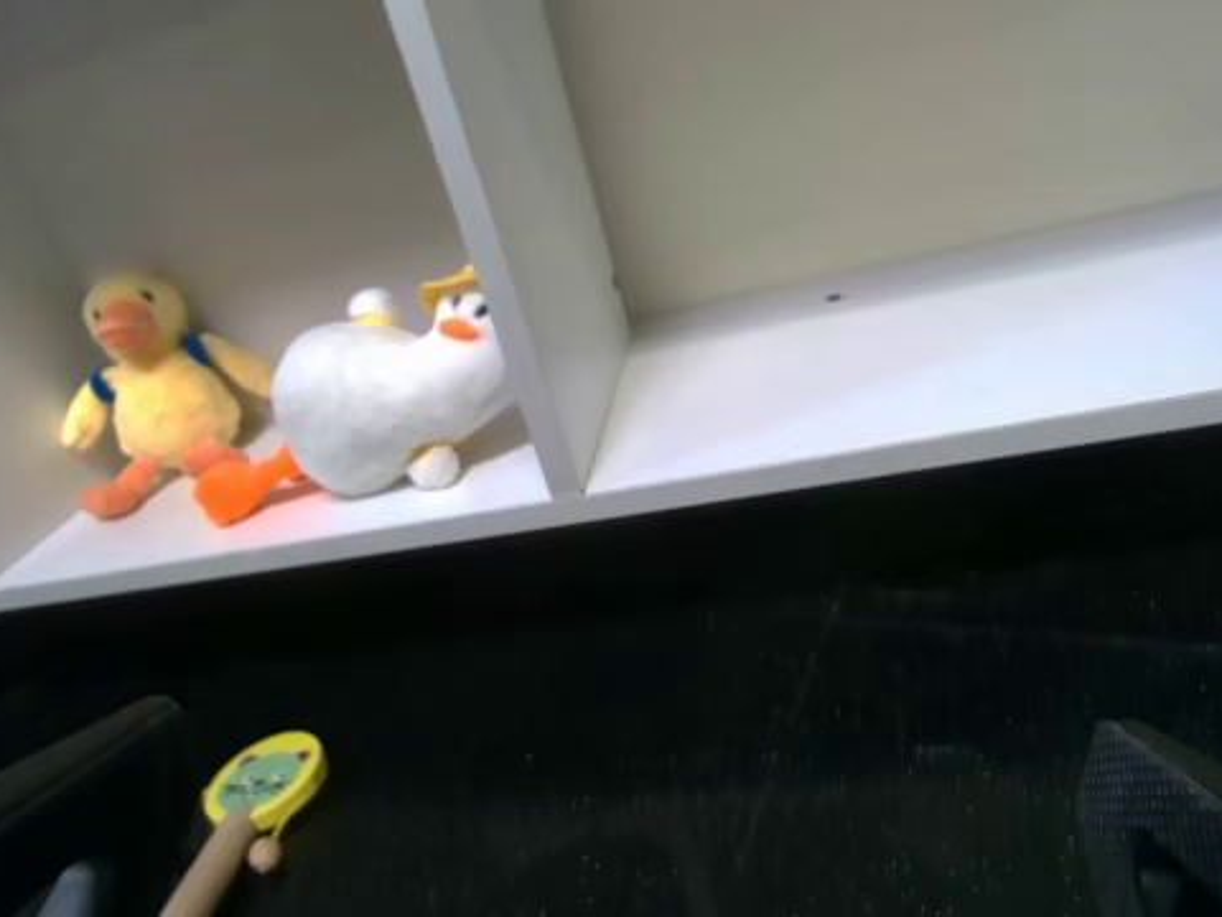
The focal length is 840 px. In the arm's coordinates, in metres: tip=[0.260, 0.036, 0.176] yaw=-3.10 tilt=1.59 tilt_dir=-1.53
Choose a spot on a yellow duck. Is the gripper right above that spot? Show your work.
Yellow duck: pixel (151, 383)
Where the gripper would land: below the picture
Gap right in the picture ~ -0.261 m
Gap up in the picture ~ 0.340 m
Picture right, in the arm's axes = (cos(yaw), sin(yaw)) = (cos(-3.10), sin(-3.10)) = (-0.999, -0.042)
Picture up, in the arm's axes = (-sin(yaw), cos(yaw)) = (0.042, -0.999)
Move = gap right * picture right + gap up * picture up = -0.261 * (-0.999, -0.042) + 0.340 * (0.042, -0.999) = (0.275, -0.329) m
Goal = tip + move = (0.260, 0.036) + (0.275, -0.329) = (0.535, -0.293) m
Length of the move = sqrt(0.275**2 + (-0.329)**2) = 0.429 m
Lined up (within 0.02 m)? 0.429 >= 0.02, so no
